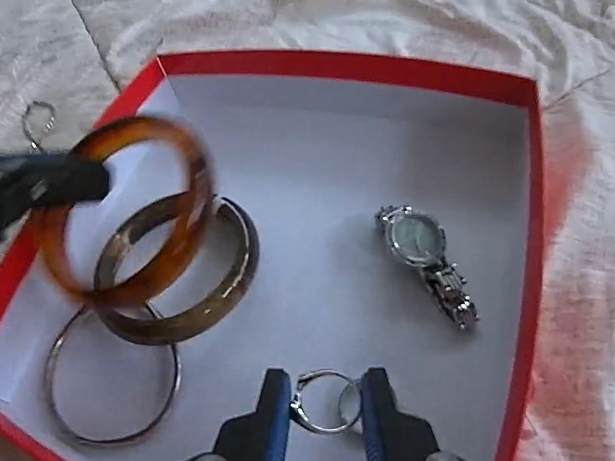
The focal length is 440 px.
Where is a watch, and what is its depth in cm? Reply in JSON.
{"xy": [413, 234], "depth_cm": 16.9}
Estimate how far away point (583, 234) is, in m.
0.16
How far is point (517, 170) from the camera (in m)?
0.18
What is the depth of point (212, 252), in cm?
18.5
